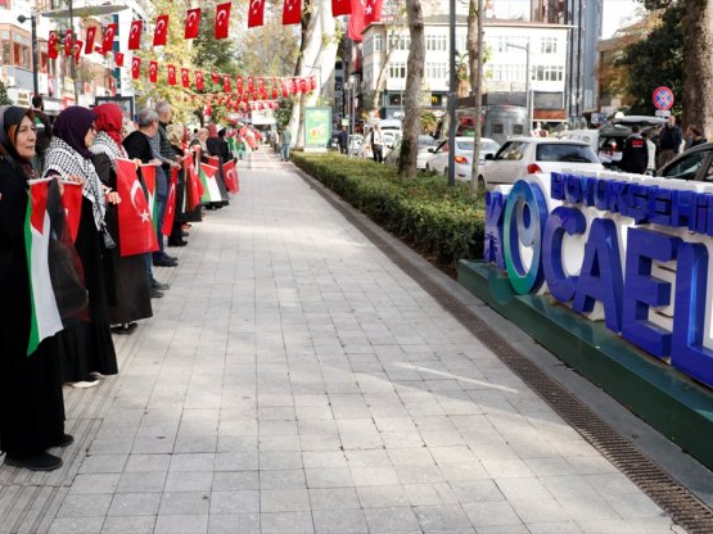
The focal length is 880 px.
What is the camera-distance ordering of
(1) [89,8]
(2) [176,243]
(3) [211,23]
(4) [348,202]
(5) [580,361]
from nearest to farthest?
1. (5) [580,361]
2. (2) [176,243]
3. (4) [348,202]
4. (1) [89,8]
5. (3) [211,23]

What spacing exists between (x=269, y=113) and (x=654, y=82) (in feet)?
143

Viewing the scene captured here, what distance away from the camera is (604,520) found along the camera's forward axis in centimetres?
382

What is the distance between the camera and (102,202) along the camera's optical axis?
18.5 ft

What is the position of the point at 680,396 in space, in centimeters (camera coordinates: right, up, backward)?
(168, -67, -460)

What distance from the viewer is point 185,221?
1315 cm

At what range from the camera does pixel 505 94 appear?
39.4m

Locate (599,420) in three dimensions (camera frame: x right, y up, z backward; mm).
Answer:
(1392, -881, -5082)

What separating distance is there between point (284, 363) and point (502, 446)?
6.71 feet

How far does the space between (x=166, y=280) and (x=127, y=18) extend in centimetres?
5762

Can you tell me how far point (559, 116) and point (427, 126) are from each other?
13.4 meters

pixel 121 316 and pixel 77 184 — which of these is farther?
pixel 121 316

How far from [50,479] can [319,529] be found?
1.41 m

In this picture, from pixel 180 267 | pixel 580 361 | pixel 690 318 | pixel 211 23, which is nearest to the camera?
pixel 690 318

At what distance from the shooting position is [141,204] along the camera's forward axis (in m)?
6.68

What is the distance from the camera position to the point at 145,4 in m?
48.7

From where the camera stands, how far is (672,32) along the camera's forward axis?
128 ft

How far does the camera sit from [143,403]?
5345 millimetres

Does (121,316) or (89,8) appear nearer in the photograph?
(121,316)

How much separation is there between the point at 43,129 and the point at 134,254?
152 centimetres

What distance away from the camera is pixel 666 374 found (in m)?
4.94

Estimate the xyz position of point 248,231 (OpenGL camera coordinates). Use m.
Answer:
(-1.76, 0.58, -14.28)
